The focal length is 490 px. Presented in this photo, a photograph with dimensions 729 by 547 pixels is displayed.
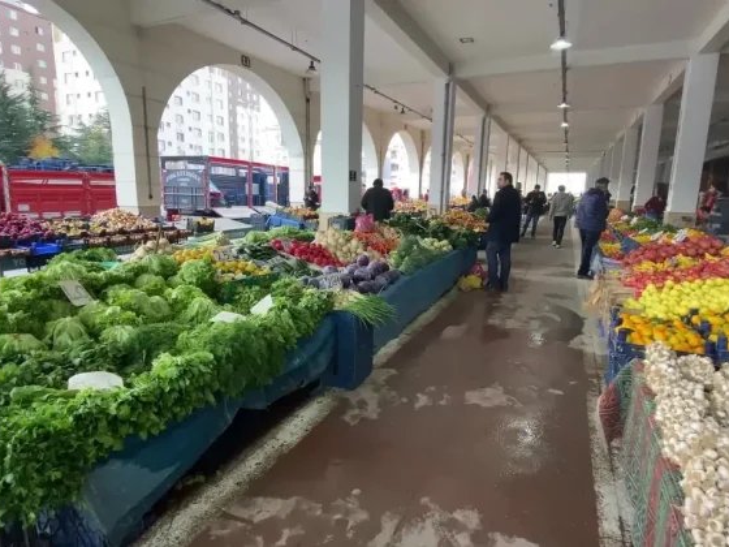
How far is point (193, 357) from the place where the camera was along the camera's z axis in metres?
2.32

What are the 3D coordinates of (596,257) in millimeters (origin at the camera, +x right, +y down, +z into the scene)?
(3793, -265, 7978)

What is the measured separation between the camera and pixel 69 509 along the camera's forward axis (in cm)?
195

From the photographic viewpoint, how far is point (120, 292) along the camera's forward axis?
10.7 ft

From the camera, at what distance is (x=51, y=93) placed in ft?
177

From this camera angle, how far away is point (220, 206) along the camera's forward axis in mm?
16786

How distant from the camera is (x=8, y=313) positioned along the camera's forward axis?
273cm

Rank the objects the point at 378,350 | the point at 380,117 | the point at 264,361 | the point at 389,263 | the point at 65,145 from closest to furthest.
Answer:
1. the point at 264,361
2. the point at 378,350
3. the point at 389,263
4. the point at 380,117
5. the point at 65,145

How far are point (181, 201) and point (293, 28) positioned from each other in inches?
310

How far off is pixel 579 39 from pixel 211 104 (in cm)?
5573

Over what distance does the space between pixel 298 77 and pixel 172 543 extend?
1450 centimetres

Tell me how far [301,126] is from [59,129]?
2419 centimetres

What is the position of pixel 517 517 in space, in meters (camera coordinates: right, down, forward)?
(0.78, 1.25, 2.50)

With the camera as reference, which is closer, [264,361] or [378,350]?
[264,361]

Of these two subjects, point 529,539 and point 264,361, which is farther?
point 264,361

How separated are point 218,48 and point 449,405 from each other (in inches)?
436

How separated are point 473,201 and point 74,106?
5259 cm

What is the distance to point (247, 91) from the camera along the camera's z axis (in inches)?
2627

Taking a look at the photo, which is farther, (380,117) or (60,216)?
(380,117)

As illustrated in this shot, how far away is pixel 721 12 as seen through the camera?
324 inches

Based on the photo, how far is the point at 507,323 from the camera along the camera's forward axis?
5963 millimetres

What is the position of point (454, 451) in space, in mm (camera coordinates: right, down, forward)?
(577, 1135, 3114)

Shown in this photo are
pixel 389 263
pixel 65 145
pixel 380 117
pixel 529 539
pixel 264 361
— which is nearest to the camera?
pixel 529 539
